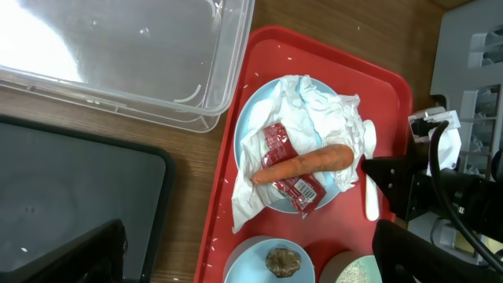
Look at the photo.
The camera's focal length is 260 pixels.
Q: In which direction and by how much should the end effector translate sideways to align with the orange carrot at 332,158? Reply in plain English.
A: 0.107 m right to line up with the orange carrot.
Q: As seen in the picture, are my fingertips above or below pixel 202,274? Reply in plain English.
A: The fingertips appear above pixel 202,274 in the picture.
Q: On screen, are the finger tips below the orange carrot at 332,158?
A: Yes.
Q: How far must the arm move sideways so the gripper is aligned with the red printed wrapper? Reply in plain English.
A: Estimate: 0.067 m right.
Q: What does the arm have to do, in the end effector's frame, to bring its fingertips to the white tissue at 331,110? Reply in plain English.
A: In the end effector's own frame, reaching the white tissue at 331,110 takes a move of 0.110 m right, 0.044 m down and 0.268 m forward.
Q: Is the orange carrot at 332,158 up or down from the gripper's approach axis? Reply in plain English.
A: In the gripper frame, pointing straight at the orange carrot at 332,158 requires the gripper to move down.
